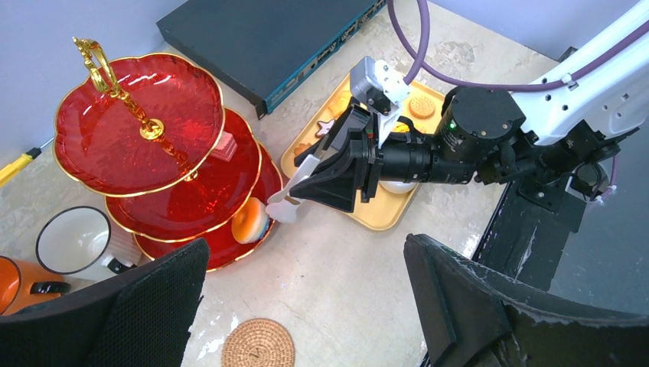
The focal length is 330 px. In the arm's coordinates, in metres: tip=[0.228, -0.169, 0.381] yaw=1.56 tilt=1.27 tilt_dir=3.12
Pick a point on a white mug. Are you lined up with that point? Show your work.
White mug: at (86, 250)
Going straight down, the gripper lands at: (317, 310)
Gap right in the picture ≈ -0.302 m
Gap up in the picture ≈ 0.067 m
Picture right, in the arm's axes = (cos(yaw), sin(yaw)) = (cos(1.56), sin(1.56)) = (0.011, 1.000)
Picture up, in the arm's axes = (-sin(yaw), cos(yaw)) = (-1.000, 0.011)
Move = gap right × picture right + gap up × picture up = -0.302 × (0.011, 1.000) + 0.067 × (-1.000, 0.011) = (-0.070, -0.301) m
New position = tip + move = (0.228, -0.169) + (-0.070, -0.301) = (0.158, -0.470) m
Distance to move = √((-0.070)² + (-0.301)²) = 0.309 m
Lined up (within 0.02 m)? 0.309 ≥ 0.02, so no
